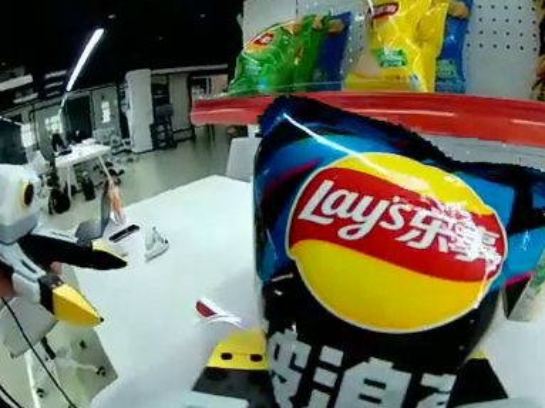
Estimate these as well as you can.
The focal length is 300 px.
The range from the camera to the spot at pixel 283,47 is 46.5 cm.
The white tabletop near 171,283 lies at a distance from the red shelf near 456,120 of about 96.3 cm.
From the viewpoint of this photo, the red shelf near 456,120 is 20.7 cm away.
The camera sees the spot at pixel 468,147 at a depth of 44.8 cm.
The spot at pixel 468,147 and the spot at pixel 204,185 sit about 173.5 cm from each other.
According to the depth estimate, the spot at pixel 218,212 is 150.1 cm from the camera.
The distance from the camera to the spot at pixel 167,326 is 75.7 cm.
